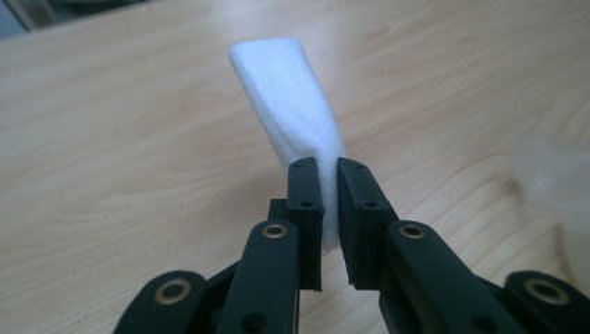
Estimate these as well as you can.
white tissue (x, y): (292, 110)
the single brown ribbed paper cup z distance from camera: Single brown ribbed paper cup not visible
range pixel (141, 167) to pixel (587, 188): 25.7 cm
